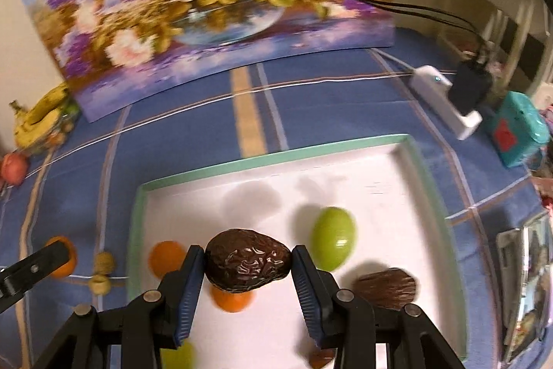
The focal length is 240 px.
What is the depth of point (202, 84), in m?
0.34
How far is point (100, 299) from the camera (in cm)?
21.6
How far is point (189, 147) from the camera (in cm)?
27.6
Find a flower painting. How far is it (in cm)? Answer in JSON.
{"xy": [138, 11], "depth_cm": 24.6}
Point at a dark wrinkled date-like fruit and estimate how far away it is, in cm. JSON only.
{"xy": [243, 260], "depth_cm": 10.3}
